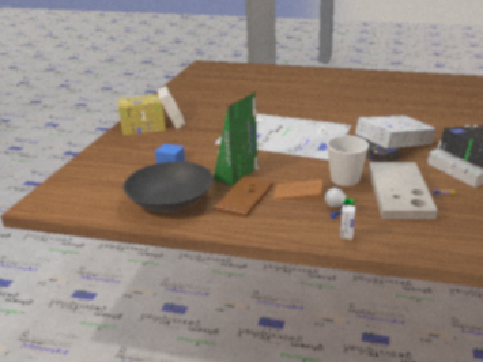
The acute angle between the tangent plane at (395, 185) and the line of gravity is 90°.
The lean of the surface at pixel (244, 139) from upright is 0°.
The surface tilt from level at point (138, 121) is 90°.
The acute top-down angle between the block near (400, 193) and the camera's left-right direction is 85°.
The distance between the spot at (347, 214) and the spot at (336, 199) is 0.10 m.
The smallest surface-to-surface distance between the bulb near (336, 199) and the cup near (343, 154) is 0.06 m.
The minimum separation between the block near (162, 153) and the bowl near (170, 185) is 0.05 m.
